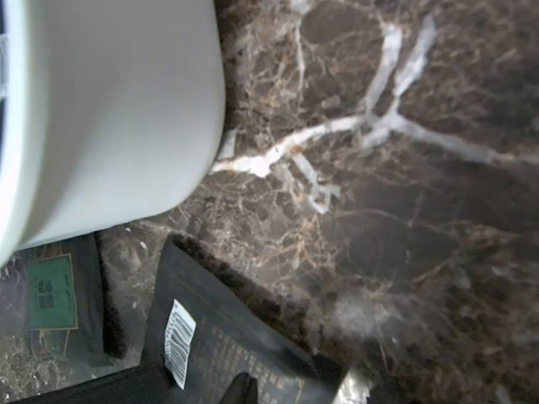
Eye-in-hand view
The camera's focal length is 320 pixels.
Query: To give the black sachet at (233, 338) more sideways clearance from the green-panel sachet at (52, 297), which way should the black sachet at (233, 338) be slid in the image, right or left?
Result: right
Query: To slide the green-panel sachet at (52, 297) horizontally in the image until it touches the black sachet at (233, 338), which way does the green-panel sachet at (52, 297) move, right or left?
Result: right
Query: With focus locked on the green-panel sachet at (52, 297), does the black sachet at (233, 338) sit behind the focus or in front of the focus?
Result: in front of the focus
